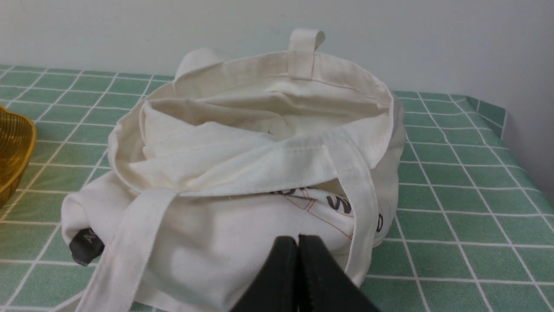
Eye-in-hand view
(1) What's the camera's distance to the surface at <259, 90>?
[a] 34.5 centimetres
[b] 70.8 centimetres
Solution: [a]
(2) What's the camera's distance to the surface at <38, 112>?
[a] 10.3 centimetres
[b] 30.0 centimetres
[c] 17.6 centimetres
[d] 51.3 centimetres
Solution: [d]
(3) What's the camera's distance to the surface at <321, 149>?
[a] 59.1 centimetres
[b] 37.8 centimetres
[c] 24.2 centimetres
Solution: [c]
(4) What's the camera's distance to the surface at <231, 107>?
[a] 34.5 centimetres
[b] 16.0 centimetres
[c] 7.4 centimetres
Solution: [a]
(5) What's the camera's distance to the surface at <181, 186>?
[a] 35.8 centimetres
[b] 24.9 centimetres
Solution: [b]
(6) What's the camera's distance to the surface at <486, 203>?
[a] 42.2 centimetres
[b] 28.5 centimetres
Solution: [a]
